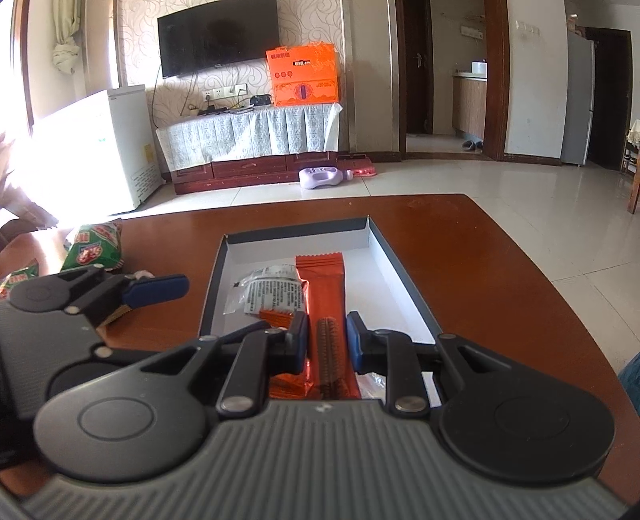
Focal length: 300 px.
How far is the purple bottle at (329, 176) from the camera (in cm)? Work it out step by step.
Actual size ≈ 34.0 cm
Edge pixels: (299, 179), (353, 175)
Size in pixels = √((353 - 299)² + (179 - 175)²) = 54 px
Distance from the camera = focal length × actual size / size in pixels = 300 × 34.0 / 54 = 188.9 cm
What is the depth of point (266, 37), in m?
1.707
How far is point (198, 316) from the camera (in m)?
0.272
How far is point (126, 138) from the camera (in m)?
1.627
